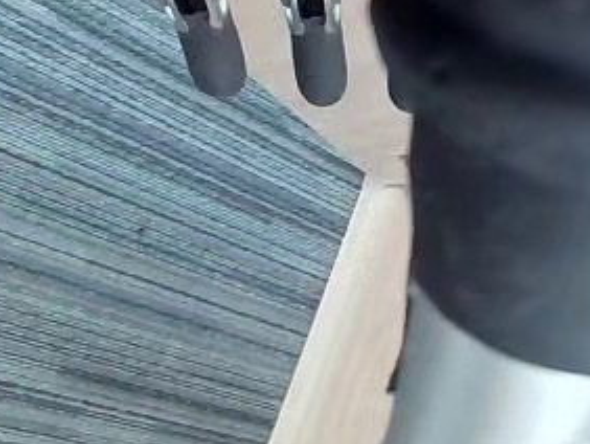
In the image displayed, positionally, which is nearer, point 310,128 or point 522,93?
point 522,93

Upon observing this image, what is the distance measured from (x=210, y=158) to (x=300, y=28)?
1.672ft

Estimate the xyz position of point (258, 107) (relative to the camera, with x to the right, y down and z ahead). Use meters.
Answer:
(-0.036, -0.121, 0.686)

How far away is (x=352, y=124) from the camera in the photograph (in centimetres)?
60.1

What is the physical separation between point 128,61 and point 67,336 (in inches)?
10.16

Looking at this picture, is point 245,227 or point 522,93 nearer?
point 522,93

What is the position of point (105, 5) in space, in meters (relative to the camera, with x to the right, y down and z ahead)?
(-0.171, -0.202, 0.626)

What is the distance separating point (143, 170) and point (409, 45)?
24.07 inches

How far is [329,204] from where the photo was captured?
71.9cm

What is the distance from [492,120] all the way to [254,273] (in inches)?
25.49

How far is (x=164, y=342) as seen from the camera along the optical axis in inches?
25.45

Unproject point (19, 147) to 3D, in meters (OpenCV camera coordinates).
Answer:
(-0.233, -0.065, 0.597)

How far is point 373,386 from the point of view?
67.6cm

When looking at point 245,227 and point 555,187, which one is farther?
point 245,227

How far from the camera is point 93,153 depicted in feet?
2.035

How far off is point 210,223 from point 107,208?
96 millimetres

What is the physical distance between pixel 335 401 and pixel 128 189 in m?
0.292

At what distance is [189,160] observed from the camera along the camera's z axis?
0.656 metres

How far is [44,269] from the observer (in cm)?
60.5

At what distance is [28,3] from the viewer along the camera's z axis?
23.65 inches

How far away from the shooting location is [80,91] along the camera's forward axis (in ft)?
2.022
